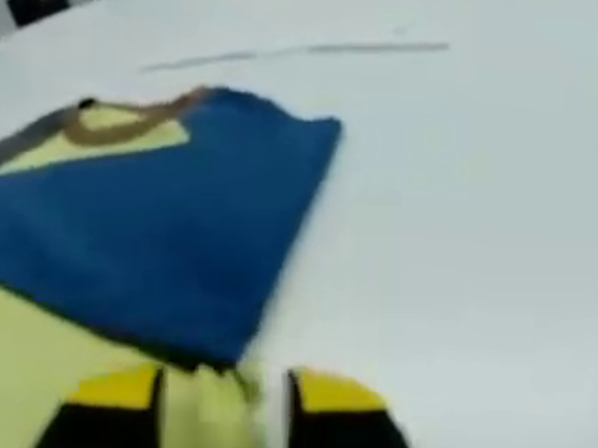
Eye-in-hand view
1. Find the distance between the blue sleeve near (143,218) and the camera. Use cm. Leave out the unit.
18.9
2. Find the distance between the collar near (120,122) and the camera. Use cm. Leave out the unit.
26.8
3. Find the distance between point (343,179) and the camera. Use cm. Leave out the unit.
19.8
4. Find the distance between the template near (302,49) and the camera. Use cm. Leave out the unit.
32.5
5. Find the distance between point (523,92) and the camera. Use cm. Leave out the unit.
23.2
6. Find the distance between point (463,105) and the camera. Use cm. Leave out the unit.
23.0
